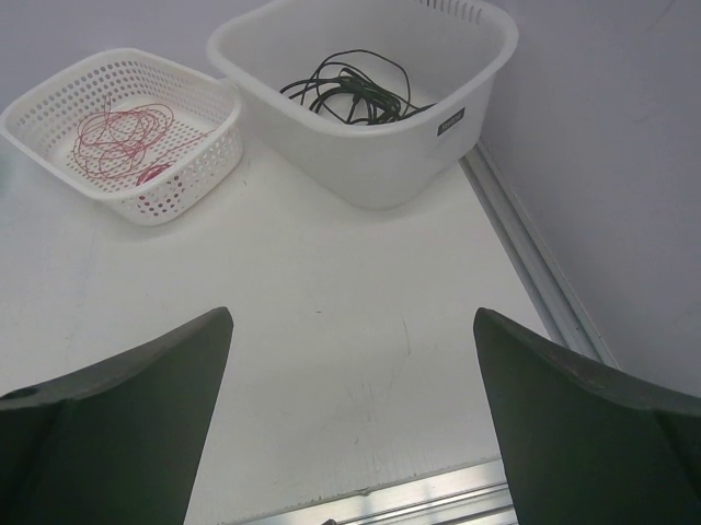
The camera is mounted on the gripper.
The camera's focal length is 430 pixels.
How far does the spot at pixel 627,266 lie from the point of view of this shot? 39 cm
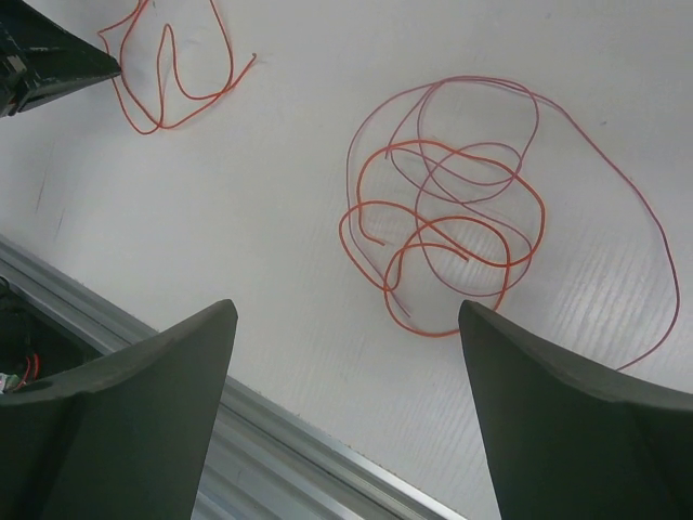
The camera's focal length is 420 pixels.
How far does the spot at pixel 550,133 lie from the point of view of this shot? 26 cm
